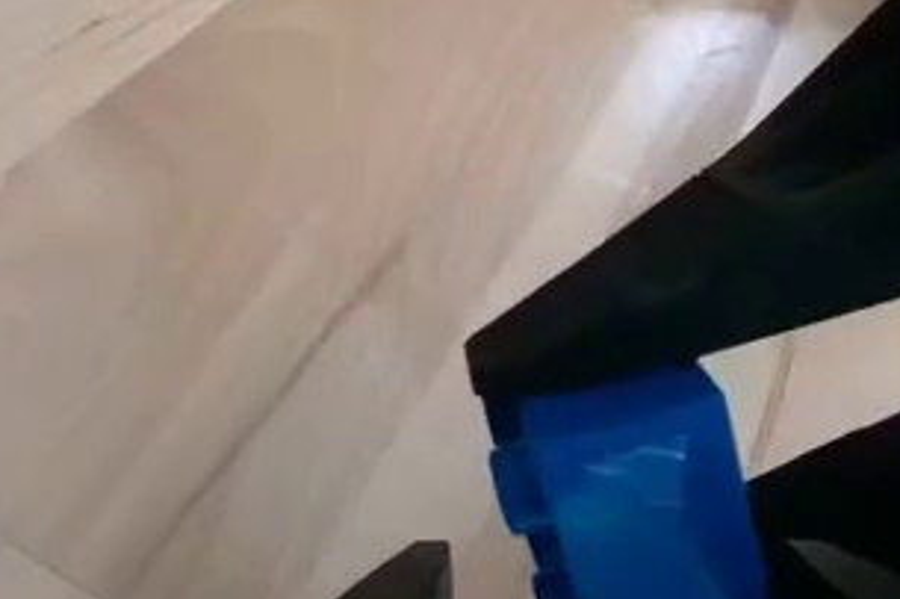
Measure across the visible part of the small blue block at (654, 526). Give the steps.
Real span ~ 2.2 cm
Endpoints: (534, 553), (747, 506)
Apparent span = sqrt((747 - 534)**2 + (553 - 506)**2) = 218 px
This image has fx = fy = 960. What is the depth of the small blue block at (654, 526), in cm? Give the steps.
Depth = focal length * real span / apparent span = 960 * 2.2 / 218 = 9.7 cm
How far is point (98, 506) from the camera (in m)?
0.170
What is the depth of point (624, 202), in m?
0.292
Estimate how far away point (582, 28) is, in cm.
31.9
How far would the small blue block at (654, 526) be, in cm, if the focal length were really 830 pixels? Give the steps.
Depth = focal length * real span / apparent span = 830 * 2.2 / 218 = 8.4 cm
